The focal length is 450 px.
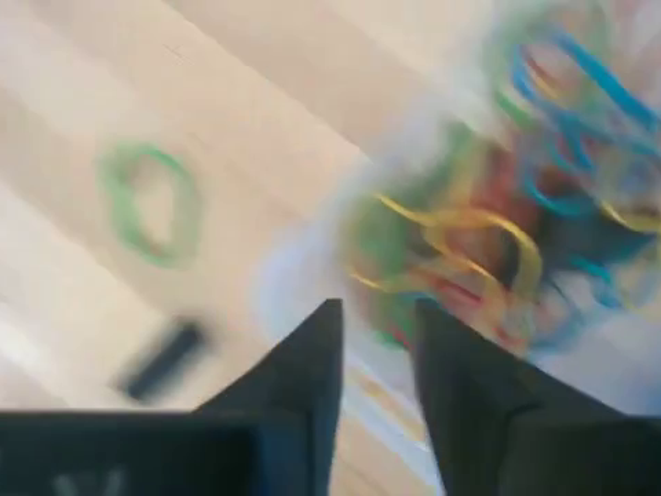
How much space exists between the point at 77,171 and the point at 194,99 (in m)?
0.08

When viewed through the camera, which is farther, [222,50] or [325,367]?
[222,50]

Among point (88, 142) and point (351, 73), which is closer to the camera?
point (351, 73)

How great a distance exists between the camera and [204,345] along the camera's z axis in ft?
0.84

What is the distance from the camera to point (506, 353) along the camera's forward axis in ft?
0.24

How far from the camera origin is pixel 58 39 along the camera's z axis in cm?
25.0

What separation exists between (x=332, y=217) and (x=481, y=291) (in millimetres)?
82

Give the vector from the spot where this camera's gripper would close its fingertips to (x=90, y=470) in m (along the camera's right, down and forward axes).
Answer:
(-0.032, 0.000, -0.072)

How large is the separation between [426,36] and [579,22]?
69 mm

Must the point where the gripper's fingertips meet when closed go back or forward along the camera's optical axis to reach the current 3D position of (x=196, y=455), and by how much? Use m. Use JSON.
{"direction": "back", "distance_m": 0.073}

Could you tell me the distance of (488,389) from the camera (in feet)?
0.22

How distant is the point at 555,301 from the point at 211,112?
200 mm

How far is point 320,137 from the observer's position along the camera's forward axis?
0.23 m

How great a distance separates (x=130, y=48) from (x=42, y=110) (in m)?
0.07

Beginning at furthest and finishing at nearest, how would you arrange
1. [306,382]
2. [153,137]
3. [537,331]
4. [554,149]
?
1. [153,137]
2. [537,331]
3. [554,149]
4. [306,382]

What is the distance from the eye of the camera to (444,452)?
0.09m

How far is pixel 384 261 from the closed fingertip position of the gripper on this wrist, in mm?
123

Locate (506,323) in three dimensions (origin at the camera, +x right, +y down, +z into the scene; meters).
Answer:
(0.085, 0.036, 0.216)

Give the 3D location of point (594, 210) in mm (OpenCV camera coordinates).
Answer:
(107, -15, 180)

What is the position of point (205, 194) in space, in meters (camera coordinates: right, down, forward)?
(-0.068, -0.029, 0.246)

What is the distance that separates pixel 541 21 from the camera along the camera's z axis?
8.07 inches

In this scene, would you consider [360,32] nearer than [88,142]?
Yes

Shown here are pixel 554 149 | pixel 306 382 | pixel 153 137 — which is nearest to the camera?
pixel 306 382

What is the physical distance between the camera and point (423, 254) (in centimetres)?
22.0

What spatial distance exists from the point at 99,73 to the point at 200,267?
0.396 feet

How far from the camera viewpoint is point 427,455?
24.1cm

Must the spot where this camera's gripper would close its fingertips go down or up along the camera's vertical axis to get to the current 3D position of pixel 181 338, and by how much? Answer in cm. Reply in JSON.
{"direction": "down", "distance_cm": 3.4}
